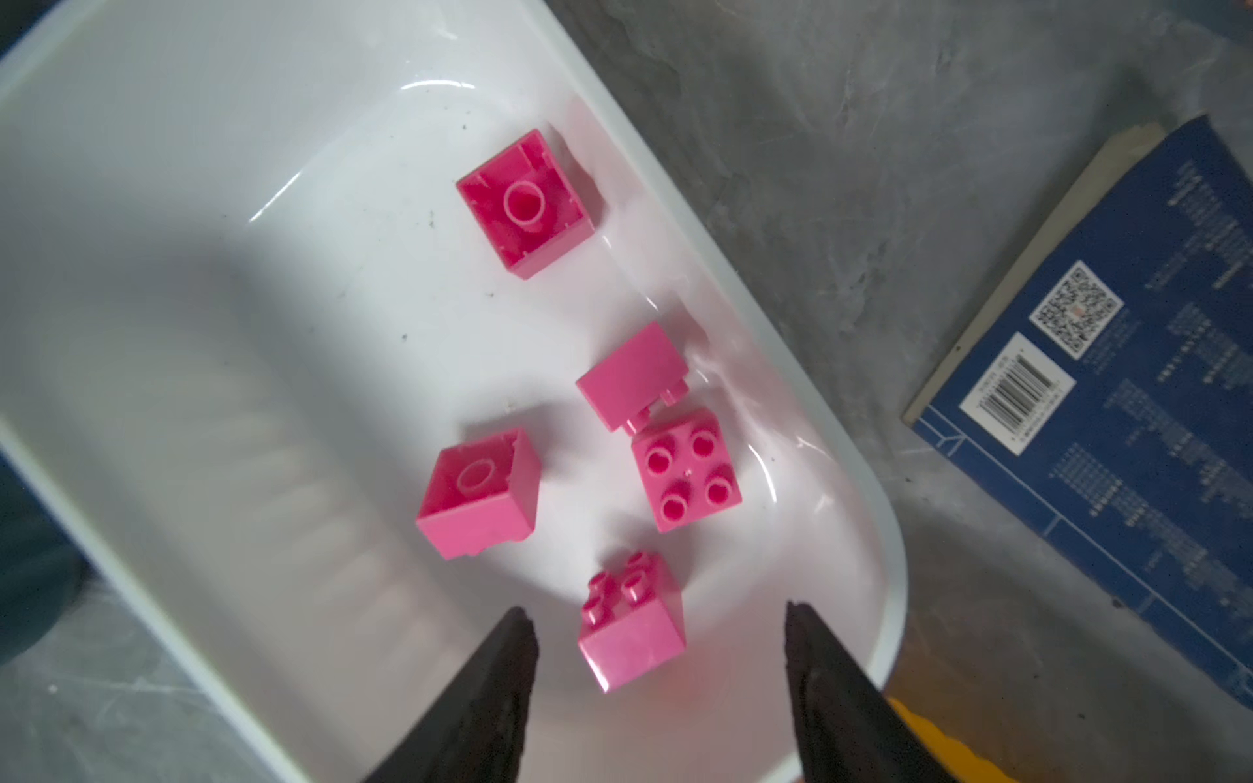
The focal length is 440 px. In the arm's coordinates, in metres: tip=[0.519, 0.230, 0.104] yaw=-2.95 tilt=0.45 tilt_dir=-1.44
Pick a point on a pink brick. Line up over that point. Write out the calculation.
Pink brick: pixel (632, 628)
Where the gripper would land: (650, 516)
Gap right in the image ≈ -0.007 m
Gap up in the image ≈ -0.028 m
Image right, in the arm's axes = (cos(yaw), sin(yaw)) = (cos(-2.95), sin(-2.95)) = (-0.982, -0.190)
Image up, in the arm's axes = (-sin(yaw), cos(yaw)) = (0.190, -0.982)
Move = gap right * image right + gap up * image up = -0.007 * (-0.982, -0.190) + (-0.028) * (0.190, -0.982) = (0.002, 0.029) m
Target = tip + move = (0.519, 0.230) + (0.002, 0.029) = (0.521, 0.259) m
Length of the move = sqrt(0.002^2 + 0.029^2) = 0.029 m
Lined up before the move (within 0.02 m)? 0.029 >= 0.02, so no
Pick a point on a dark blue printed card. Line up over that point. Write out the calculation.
Dark blue printed card: pixel (1118, 421)
Where the gripper would land: (650, 516)
Gap right in the image ≈ 0.181 m
Gap up in the image ≈ 0.036 m
Image right, in the arm's axes = (cos(yaw), sin(yaw)) = (cos(-2.95), sin(-2.95)) = (-0.982, -0.190)
Image up, in the arm's axes = (-sin(yaw), cos(yaw)) = (0.190, -0.982)
Move = gap right * image right + gap up * image up = 0.181 * (-0.982, -0.190) + 0.036 * (0.190, -0.982) = (-0.171, -0.070) m
Target = tip + move = (0.519, 0.230) + (-0.171, -0.070) = (0.348, 0.160) m
Length of the move = sqrt((-0.171)^2 + (-0.070)^2) = 0.185 m
Lined up before the move (within 0.02 m)? 0.185 >= 0.02, so no
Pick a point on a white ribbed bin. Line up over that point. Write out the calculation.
White ribbed bin: pixel (271, 338)
Where the gripper would land: (650, 516)
Gap right in the image ≈ -0.139 m
Gap up in the image ≈ 0.064 m
Image right, in the arm's axes = (cos(yaw), sin(yaw)) = (cos(-2.95), sin(-2.95)) = (-0.982, -0.190)
Image up, in the arm's axes = (-sin(yaw), cos(yaw)) = (0.190, -0.982)
Move = gap right * image right + gap up * image up = -0.139 * (-0.982, -0.190) + 0.064 * (0.190, -0.982) = (0.149, -0.036) m
Target = tip + move = (0.519, 0.230) + (0.149, -0.036) = (0.668, 0.194) m
Length of the move = sqrt(0.149^2 + (-0.036)^2) = 0.153 m
Lined up before the move (within 0.02 m)? 0.153 >= 0.02, so no
